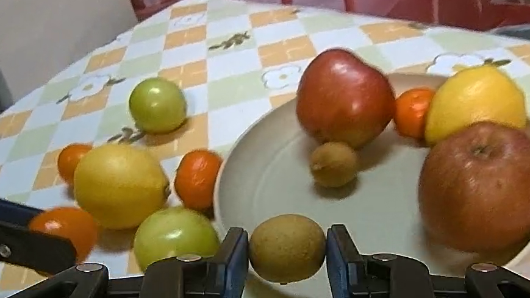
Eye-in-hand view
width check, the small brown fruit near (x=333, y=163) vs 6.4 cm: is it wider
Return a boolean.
False
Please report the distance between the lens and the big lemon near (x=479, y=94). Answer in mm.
It's roughly 237 mm from the lens.
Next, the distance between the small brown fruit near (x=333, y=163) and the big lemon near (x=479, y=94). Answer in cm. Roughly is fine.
The distance is about 9 cm.
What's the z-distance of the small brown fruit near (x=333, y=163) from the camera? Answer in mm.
The depth is 259 mm.
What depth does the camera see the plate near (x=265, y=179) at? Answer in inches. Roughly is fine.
11 in from the camera.
